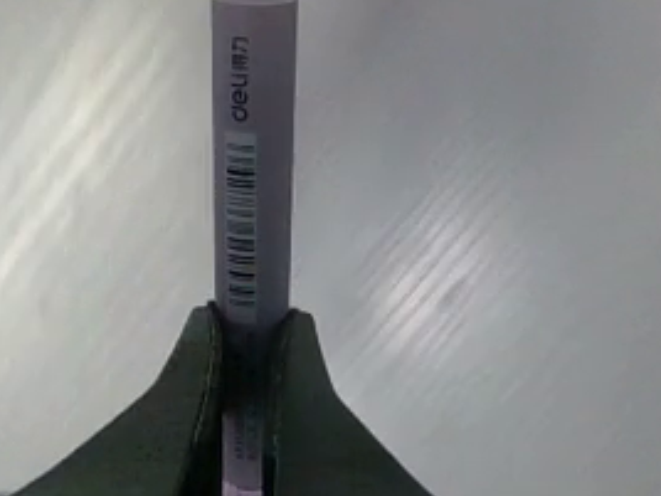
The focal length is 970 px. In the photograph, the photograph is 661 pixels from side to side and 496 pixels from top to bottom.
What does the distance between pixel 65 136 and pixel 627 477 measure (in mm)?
172

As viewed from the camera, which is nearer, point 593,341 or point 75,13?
point 75,13

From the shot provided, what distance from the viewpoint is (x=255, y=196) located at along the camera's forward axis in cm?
12.5

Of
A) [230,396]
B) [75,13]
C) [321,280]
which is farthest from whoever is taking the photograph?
[321,280]

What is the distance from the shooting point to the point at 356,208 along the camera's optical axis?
0.778ft

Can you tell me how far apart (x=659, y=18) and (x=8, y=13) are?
0.498 ft

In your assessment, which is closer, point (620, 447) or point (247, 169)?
point (247, 169)

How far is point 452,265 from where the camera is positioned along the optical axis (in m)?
0.243

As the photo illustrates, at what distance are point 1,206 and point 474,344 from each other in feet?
0.405

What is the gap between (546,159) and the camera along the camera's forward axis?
0.236m

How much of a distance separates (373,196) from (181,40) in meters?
0.059

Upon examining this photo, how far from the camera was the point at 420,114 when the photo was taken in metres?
0.231

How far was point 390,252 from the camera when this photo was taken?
0.241 meters

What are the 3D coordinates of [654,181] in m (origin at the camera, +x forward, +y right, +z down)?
(0.239, 0.079, -0.016)

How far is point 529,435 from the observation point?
0.259 m

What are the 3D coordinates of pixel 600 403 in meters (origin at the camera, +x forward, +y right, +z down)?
(0.257, 0.071, 0.041)

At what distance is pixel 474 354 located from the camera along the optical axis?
0.251m

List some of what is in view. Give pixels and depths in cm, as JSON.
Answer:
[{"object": "grey-purple pen", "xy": [255, 144], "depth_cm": 12.2}]
